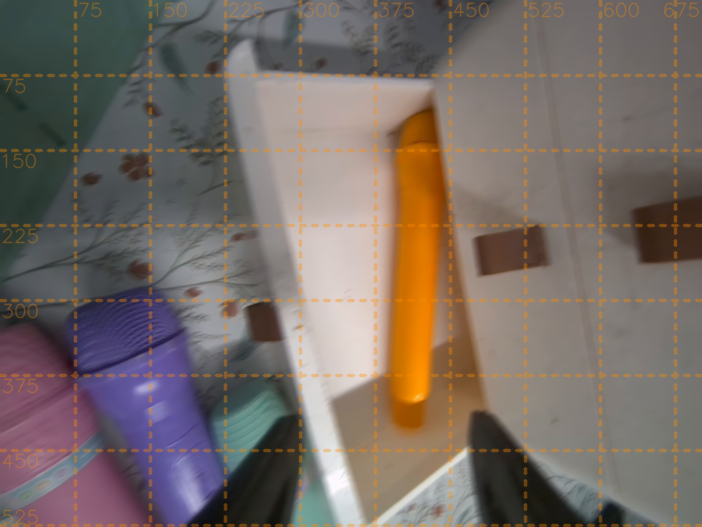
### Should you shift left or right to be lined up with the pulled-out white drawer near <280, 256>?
left

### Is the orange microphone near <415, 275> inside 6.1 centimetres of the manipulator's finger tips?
no

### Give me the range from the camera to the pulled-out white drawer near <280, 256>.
15.1 centimetres

